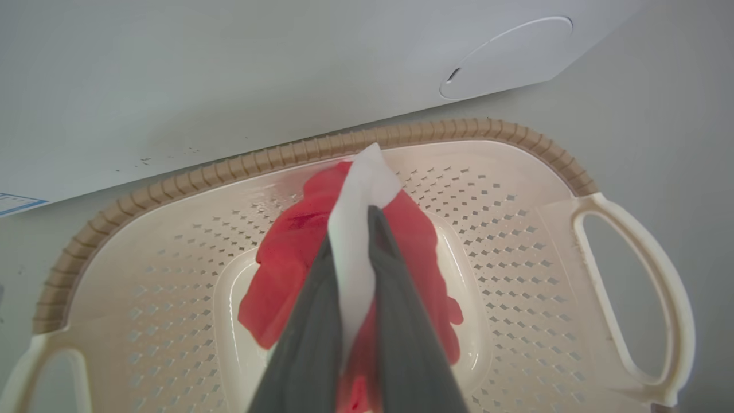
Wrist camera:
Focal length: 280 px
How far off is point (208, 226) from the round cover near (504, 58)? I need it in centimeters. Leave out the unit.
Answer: 28.3
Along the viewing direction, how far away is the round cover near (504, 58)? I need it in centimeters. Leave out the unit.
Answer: 25.2
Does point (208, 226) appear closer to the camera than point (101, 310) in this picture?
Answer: nope
